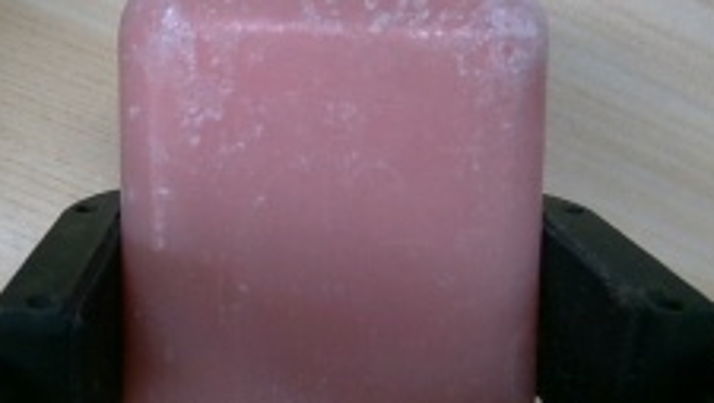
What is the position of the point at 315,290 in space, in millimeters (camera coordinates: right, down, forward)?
(-5, 10, 81)

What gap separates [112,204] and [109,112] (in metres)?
0.06

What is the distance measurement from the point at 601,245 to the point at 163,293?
0.05 metres

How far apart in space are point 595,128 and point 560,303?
74 millimetres

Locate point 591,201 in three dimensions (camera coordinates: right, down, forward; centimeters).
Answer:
(4.9, 0.0, 15.3)

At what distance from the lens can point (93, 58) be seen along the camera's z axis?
0.465 feet

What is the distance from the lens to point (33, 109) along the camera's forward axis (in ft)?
0.46

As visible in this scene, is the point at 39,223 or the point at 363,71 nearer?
the point at 363,71

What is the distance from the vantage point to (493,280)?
0.275 feet

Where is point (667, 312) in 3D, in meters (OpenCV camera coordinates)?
(0.031, 0.011, 0.074)

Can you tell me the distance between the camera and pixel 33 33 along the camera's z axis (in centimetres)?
14.0

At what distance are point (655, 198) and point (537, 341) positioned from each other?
7.6 cm

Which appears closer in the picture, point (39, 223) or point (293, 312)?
point (293, 312)

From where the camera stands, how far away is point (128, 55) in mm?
78

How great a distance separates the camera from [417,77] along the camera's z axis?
3.13 inches

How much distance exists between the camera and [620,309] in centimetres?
7.6

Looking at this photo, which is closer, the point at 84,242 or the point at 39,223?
the point at 84,242

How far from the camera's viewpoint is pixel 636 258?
8.4 centimetres

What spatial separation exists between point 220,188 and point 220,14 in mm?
20

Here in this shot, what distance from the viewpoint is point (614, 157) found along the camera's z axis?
15.3cm
